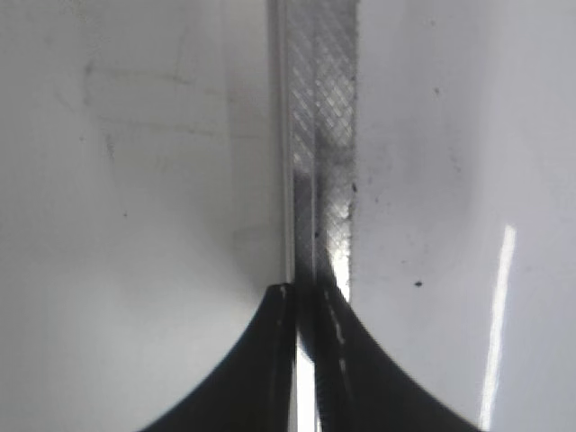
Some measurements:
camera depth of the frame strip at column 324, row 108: 0.11 m
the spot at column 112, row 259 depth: 0.12 m
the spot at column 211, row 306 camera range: 0.13 m
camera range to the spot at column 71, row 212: 0.11 m
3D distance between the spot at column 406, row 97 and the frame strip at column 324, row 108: 0.02 m
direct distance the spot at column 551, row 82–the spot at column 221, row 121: 0.09 m
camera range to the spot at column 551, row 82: 0.12 m
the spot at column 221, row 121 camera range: 0.11 m
